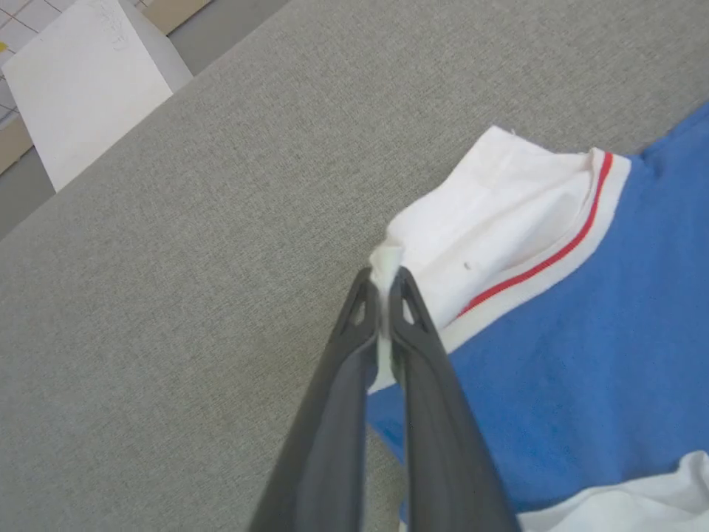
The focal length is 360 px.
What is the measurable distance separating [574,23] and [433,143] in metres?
0.093

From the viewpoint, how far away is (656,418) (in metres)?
0.149

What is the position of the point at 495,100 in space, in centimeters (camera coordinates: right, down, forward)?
(6.9, -8.2, 17.0)

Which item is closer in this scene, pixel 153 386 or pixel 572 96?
pixel 572 96

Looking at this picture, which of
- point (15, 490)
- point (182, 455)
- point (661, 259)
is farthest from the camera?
point (15, 490)

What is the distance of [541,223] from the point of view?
0.152 metres

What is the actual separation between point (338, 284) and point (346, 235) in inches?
0.97

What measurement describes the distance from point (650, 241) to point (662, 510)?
11.5cm

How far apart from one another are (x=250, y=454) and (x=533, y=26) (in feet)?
0.842

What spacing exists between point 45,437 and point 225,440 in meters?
0.115

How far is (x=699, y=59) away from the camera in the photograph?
0.503ft

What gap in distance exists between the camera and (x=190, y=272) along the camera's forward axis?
0.640 ft

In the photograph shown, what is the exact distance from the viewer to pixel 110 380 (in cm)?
20.1

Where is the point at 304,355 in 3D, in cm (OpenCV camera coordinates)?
(-2.4, 4.4, 17.9)

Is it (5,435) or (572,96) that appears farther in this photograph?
(5,435)

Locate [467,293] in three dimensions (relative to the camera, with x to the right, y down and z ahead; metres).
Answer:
(0.049, 0.012, 0.156)

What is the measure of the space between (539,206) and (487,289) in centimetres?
4.2

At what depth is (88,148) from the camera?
48.3cm

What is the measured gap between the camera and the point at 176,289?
0.196m

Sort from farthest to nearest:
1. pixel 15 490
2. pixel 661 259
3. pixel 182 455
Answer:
1. pixel 15 490
2. pixel 182 455
3. pixel 661 259

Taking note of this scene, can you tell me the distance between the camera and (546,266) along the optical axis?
6.06 inches

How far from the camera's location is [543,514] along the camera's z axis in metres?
0.153

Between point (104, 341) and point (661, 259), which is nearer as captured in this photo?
point (661, 259)
